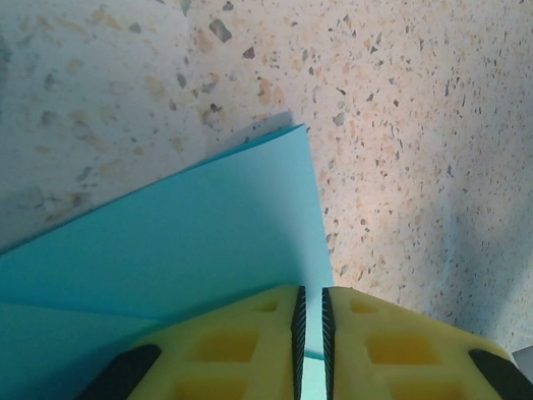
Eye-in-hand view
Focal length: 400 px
Q: Where does the creased light-blue paper sheet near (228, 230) sit, left or right, with respect to the gripper?
A: Should be left.
Q: Tell me how far into the scene the creased light-blue paper sheet sits, measured from the camera.
A: 0.080 m or so.
